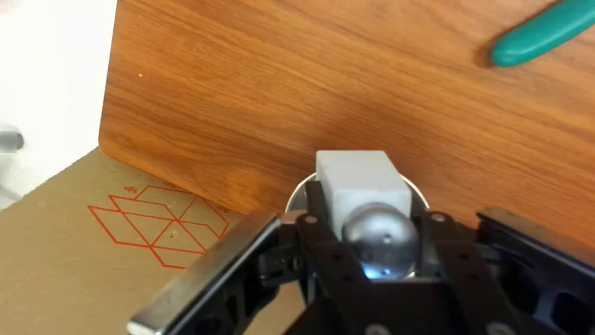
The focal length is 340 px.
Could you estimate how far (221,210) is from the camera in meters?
0.392

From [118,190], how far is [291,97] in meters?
0.219

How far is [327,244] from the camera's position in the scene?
103 mm

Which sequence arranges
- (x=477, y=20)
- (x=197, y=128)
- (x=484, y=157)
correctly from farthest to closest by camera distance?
(x=197, y=128) → (x=484, y=157) → (x=477, y=20)

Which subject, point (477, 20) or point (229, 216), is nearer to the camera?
point (477, 20)

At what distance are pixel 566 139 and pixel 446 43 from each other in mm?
122

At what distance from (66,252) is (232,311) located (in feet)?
0.893

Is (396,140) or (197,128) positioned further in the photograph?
(197,128)

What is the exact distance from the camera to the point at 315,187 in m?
0.155

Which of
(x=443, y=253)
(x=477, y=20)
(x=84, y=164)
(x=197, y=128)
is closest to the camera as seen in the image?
(x=443, y=253)

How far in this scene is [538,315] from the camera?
10.5cm

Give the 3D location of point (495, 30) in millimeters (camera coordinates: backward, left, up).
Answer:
(-253, -146, 102)

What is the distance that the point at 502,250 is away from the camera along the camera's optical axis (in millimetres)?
114

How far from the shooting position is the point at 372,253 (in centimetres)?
12.5

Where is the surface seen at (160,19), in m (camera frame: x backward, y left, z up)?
(-0.301, 0.122, 0.132)

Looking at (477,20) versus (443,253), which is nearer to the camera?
(443,253)

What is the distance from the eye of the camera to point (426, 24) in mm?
261

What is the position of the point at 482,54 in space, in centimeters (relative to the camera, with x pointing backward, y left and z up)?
(-26.0, -14.0, 8.7)

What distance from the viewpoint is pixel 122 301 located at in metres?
0.277

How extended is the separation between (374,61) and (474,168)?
0.124m

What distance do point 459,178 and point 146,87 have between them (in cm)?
29.8

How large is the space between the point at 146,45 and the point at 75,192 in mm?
167

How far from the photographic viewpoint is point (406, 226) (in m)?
0.128
